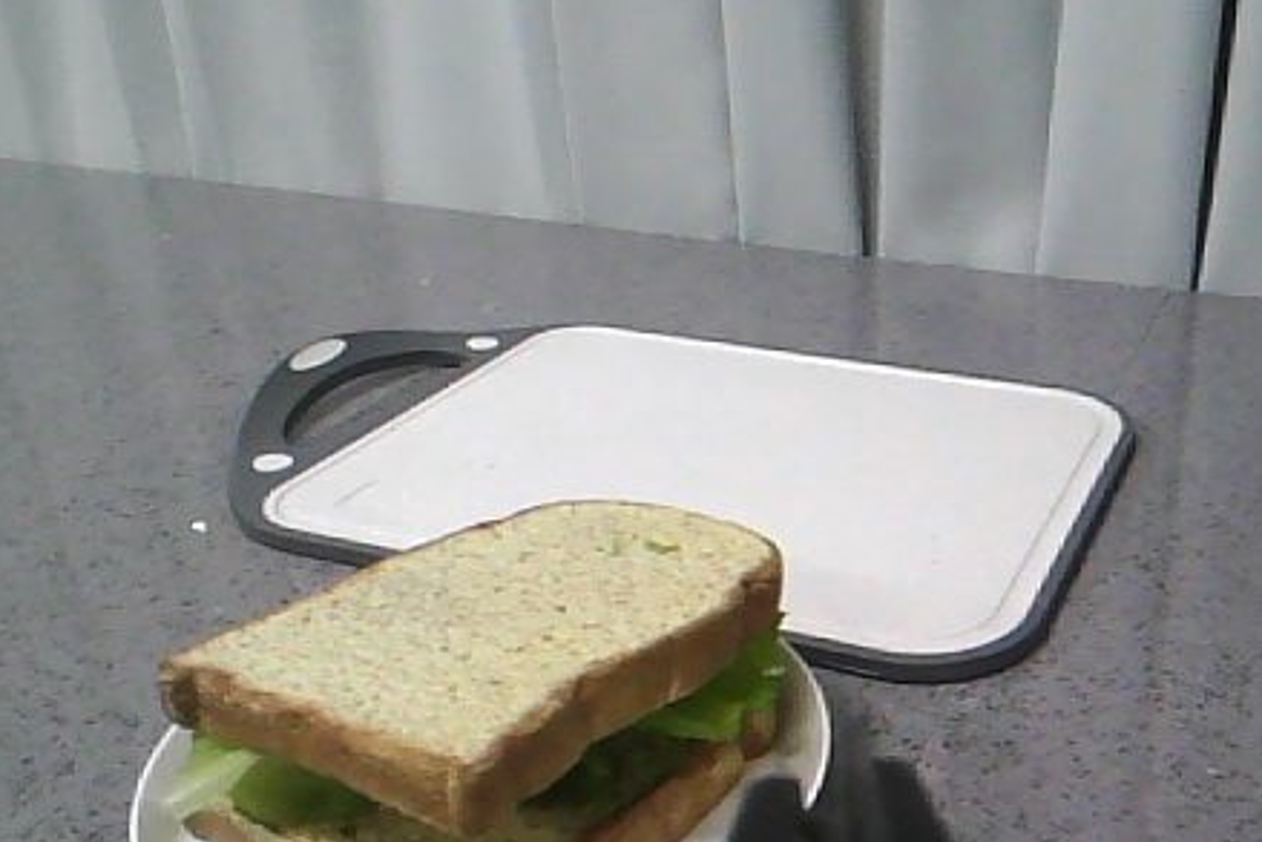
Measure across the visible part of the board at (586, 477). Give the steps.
Physical span ≈ 35.7 cm
Endpoints: (243, 428), (1080, 548)
Span in pixels = √((1080 − 243)² + (548 − 428)²) = 846 px
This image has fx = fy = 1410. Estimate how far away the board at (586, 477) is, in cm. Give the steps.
Depth = focal length × physical span ÷ span in pixels = 1410 × 35.7 ÷ 846 = 59.5 cm
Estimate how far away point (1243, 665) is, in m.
0.459
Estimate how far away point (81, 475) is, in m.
0.596
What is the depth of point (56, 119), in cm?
106.3
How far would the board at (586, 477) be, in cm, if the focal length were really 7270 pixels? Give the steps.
Depth = focal length × physical span ÷ span in pixels = 7270 × 35.7 ÷ 846 = 306.8 cm
